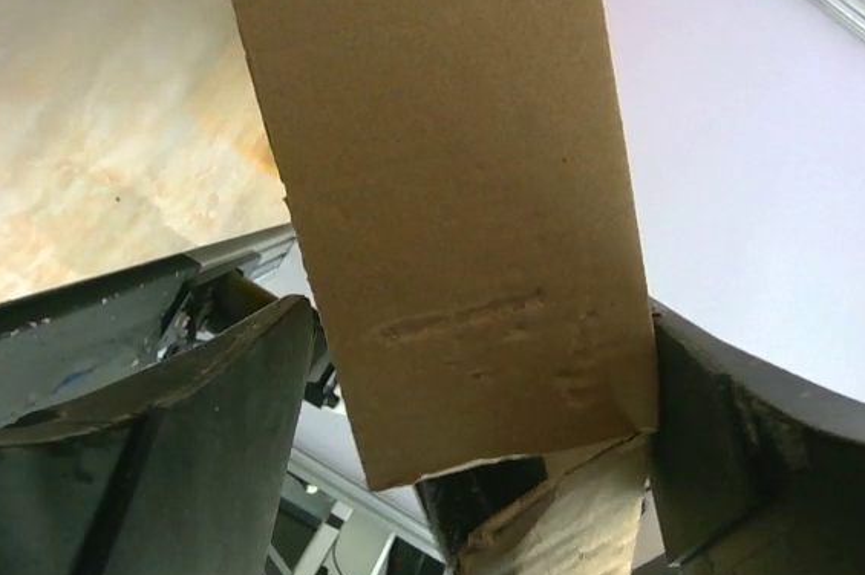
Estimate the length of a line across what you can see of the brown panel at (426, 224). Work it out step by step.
Actual size ≈ 5.6 cm
Endpoints: (300, 246), (631, 190)
Apparent size = √((631 − 300)² + (246 − 190)²) = 336 px
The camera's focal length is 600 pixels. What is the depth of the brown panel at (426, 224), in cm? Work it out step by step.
Distance = focal length × actual size / apparent size = 600 × 5.6 / 336 = 10.0 cm
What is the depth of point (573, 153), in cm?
9.9
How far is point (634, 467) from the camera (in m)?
0.117
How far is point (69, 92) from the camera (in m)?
0.207
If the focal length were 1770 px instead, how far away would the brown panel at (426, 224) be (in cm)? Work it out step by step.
Distance = focal length × actual size / apparent size = 1770 × 5.6 / 336 = 29.5 cm
